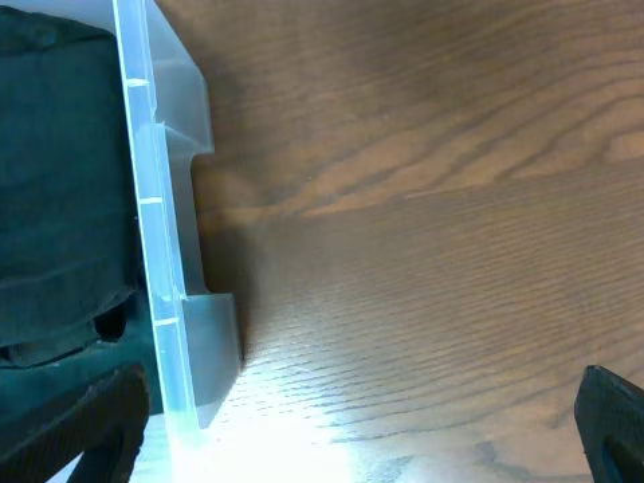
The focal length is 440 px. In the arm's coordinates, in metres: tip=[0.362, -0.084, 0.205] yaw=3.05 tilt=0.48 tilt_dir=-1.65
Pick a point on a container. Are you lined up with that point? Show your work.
Container: pixel (156, 269)
Spot straight below the gripper: (364, 305)
Offset right in the picture ≈ -0.087 m
Offset up in the picture ≈ 0.028 m
Picture right, in the arm's axes = (cos(yaw), sin(yaw)) = (cos(3.05), sin(3.05)) = (-0.996, 0.091)
Picture up, in the arm's axes = (-sin(yaw), cos(yaw)) = (-0.091, -0.996)
Move = offset right × picture right + offset up × picture up = -0.087 × (-0.996, 0.091) + 0.028 × (-0.091, -0.996) = (0.084, -0.036) m
Target = tip + move = (0.362, -0.084) + (0.084, -0.036) = (0.446, -0.120) m
Distance to move = √(0.084² + (-0.036)²) = 0.091 m
Lined up (within 0.02 m)? 0.091 ≥ 0.02, so no
